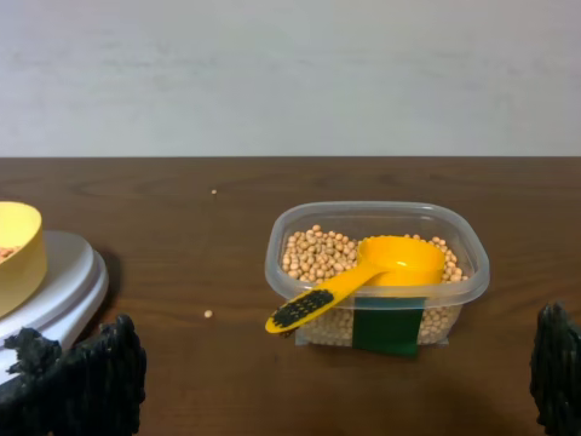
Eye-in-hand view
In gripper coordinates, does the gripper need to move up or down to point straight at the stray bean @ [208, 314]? Down.
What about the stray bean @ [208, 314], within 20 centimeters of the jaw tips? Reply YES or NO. NO.
